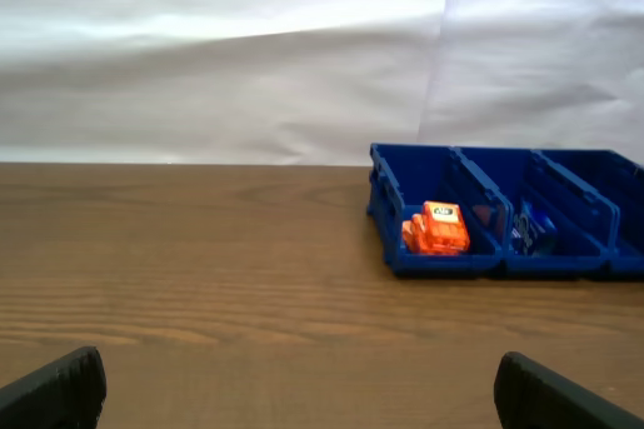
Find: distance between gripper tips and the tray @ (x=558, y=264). approximately 38 centimetres
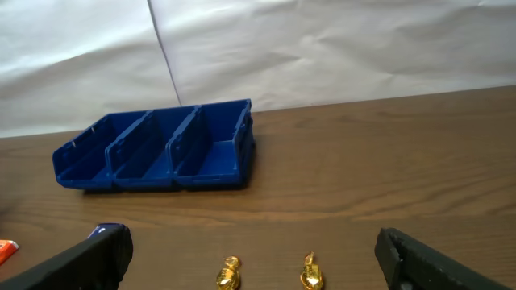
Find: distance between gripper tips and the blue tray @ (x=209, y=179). approximately 28 centimetres
